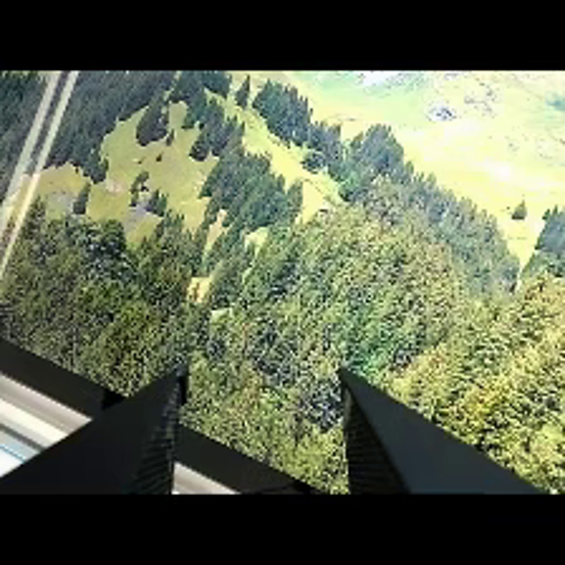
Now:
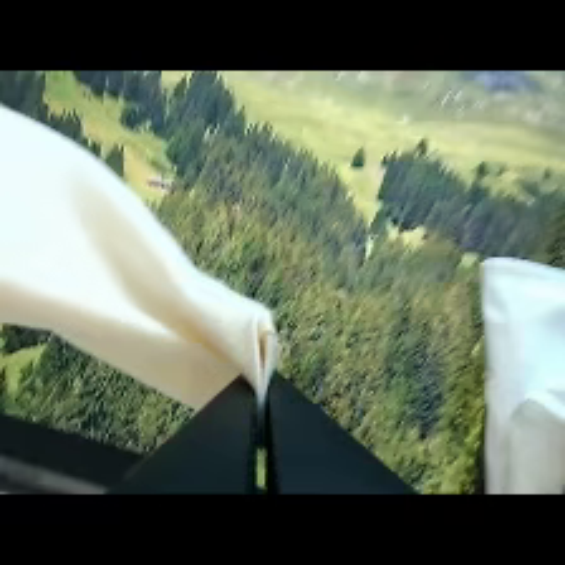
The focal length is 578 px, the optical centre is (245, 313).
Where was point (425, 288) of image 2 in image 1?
out of view
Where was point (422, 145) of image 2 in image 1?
out of view
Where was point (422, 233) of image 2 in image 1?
out of view
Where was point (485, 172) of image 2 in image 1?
out of view
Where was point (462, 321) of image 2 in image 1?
out of view
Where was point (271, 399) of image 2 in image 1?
on the gripper
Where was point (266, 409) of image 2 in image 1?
on the gripper
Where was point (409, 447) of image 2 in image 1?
out of view
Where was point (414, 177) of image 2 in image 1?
out of view
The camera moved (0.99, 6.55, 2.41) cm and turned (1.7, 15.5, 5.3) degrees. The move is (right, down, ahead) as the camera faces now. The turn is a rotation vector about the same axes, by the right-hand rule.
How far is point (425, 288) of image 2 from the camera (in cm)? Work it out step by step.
In image 1: out of view, so can't triangulate
Depth ≈ 52.6 cm
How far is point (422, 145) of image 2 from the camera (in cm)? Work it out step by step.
In image 1: out of view, so can't triangulate
Depth ≈ 54.7 cm
